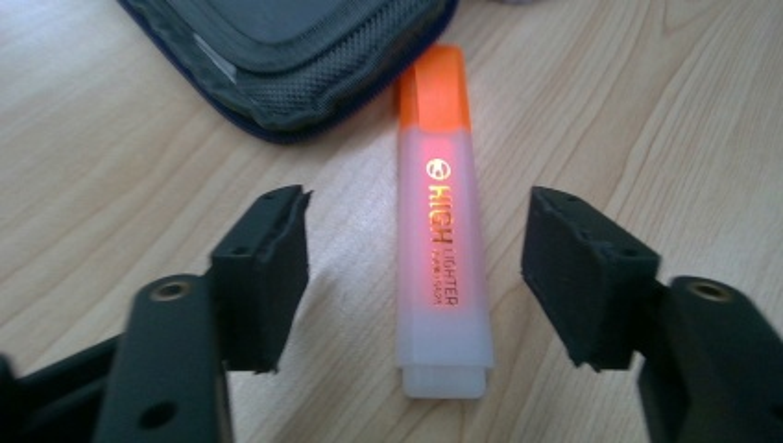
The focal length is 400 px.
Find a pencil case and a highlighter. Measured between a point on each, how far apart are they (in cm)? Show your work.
Pencil case: at (289, 61), depth: about 13.4 cm
Highlighter: at (444, 331), depth: about 10.4 cm
Gap in the image plane: about 9.5 cm
Depth gap = 13.4 - 10.4 = 3.0 cm
Distance = sqrt(gap in the image plane^2 + depth gap^2) = sqrt(9.5^2 + 3.0^2) = 10.0 cm
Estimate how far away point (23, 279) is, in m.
0.119
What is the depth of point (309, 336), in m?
0.116
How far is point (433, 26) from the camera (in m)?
0.139
